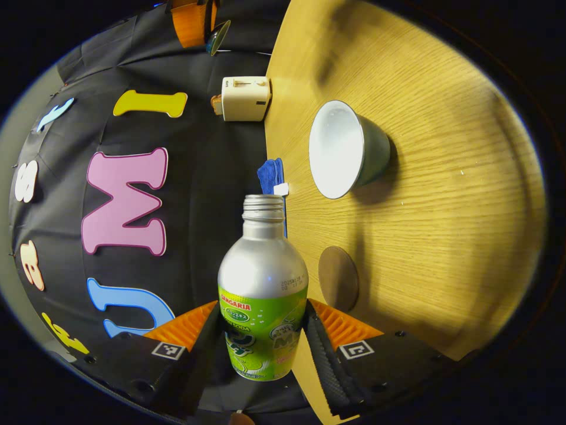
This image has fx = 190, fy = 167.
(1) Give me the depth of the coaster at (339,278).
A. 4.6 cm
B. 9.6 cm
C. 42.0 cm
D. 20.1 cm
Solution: D
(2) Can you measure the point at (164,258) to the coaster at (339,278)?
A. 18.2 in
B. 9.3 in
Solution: A
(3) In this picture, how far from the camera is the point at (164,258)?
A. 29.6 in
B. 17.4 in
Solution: B
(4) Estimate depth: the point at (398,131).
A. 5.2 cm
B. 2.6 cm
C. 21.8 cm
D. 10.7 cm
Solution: D
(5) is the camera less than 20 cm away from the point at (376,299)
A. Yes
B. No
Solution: A
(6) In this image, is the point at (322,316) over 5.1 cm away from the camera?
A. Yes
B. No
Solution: A
